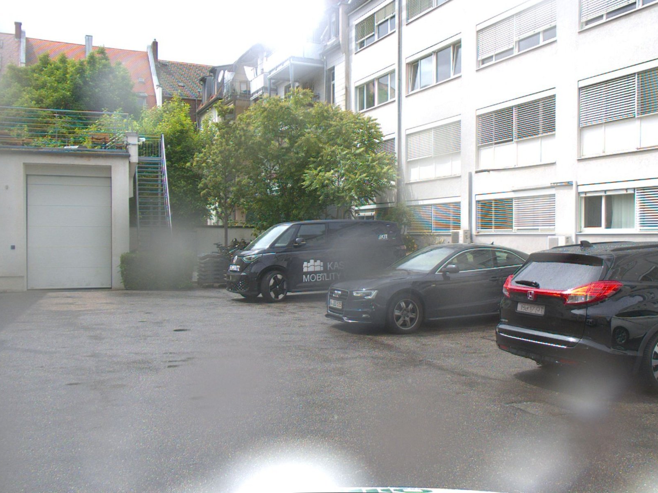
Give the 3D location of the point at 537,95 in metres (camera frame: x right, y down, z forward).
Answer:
(6.97, -4.83, 22.05)

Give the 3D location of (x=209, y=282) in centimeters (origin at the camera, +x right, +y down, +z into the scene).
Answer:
(-357, 104, 1989)

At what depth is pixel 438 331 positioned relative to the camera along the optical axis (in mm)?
10768

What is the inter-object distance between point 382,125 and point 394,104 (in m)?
1.33

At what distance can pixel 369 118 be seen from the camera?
29118 mm

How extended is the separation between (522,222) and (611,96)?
5.31 m

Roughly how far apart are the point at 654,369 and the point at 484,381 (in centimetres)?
165

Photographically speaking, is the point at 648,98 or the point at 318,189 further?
the point at 318,189

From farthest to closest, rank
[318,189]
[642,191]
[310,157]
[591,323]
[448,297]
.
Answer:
[310,157]
[318,189]
[642,191]
[448,297]
[591,323]

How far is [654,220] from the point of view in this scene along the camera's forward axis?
18.0m

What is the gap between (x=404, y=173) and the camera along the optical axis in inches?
1185

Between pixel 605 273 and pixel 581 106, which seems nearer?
pixel 605 273

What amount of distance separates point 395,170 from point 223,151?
718 cm

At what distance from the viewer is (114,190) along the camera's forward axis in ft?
67.2

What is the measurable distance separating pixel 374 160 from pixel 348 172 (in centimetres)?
133

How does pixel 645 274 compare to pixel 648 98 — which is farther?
pixel 648 98

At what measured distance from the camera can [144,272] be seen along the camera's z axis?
18851 mm

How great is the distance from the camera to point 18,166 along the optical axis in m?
19.7

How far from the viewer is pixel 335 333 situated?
10.5 metres

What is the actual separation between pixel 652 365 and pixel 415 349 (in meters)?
3.41

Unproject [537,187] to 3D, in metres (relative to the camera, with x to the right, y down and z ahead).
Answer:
(6.97, -1.87, 22.03)

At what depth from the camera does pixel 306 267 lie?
16.1 metres

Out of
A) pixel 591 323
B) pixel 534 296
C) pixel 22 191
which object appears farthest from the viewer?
pixel 22 191
